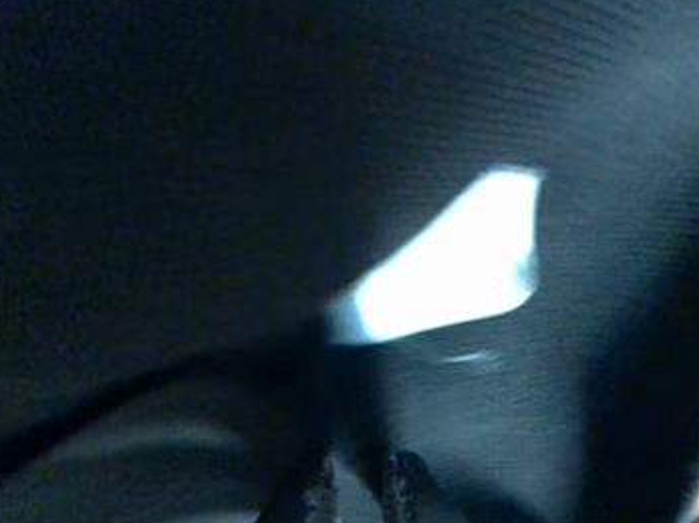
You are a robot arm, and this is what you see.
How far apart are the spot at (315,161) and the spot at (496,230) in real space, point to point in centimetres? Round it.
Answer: 5
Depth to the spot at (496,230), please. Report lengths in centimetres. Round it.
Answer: 14
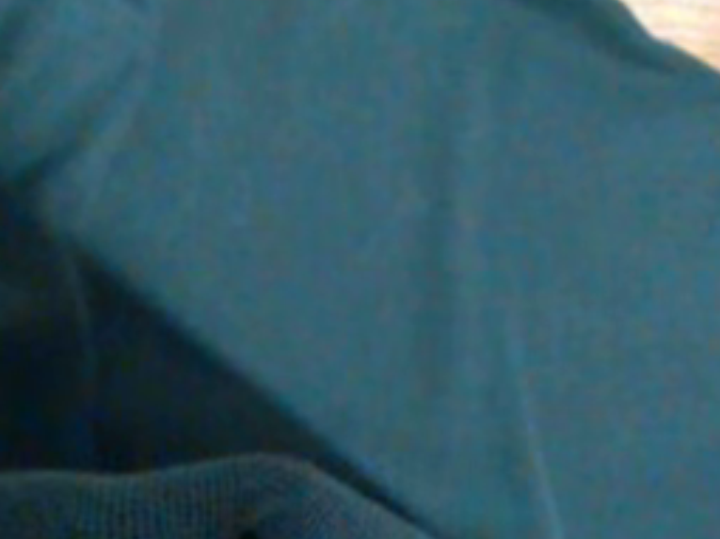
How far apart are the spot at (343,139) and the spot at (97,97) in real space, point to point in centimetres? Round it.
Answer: 8
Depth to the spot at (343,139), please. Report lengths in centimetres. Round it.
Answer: 28
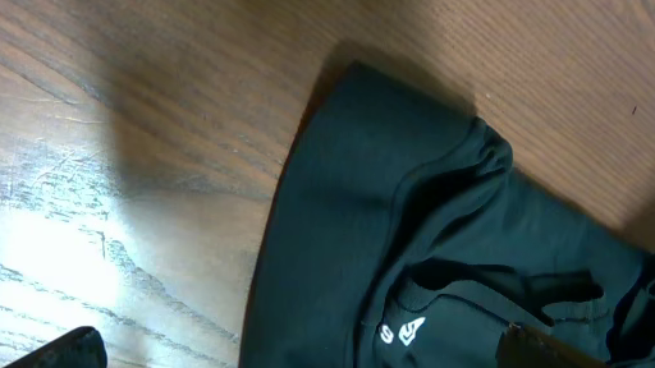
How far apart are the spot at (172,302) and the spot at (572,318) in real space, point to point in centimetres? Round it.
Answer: 24
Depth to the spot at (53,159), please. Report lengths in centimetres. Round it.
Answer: 16
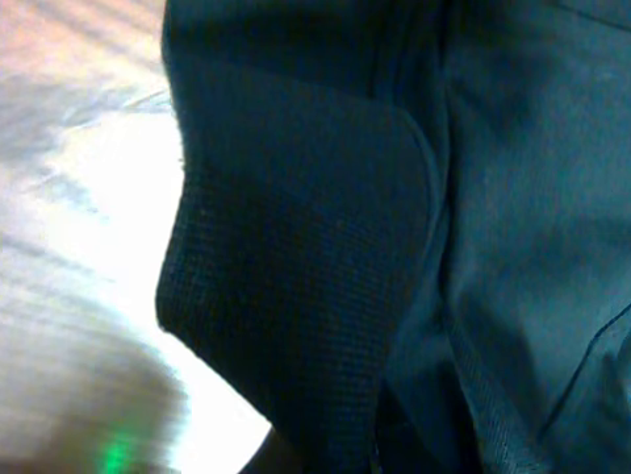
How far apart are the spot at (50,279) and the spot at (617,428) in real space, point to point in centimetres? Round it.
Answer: 28
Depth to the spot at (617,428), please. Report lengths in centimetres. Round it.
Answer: 21
